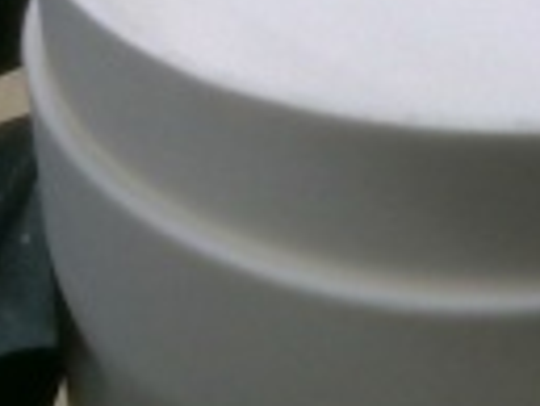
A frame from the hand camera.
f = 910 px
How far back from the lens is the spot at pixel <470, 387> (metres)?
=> 0.056
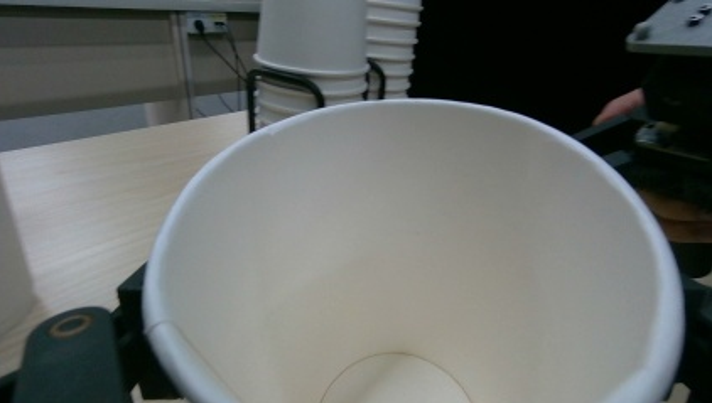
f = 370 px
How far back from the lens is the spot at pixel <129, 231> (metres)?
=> 0.296
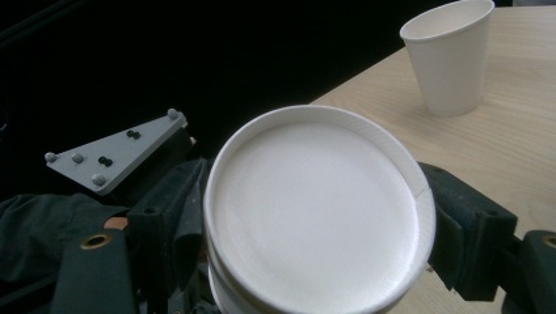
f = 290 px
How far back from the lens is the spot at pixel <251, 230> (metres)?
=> 0.078
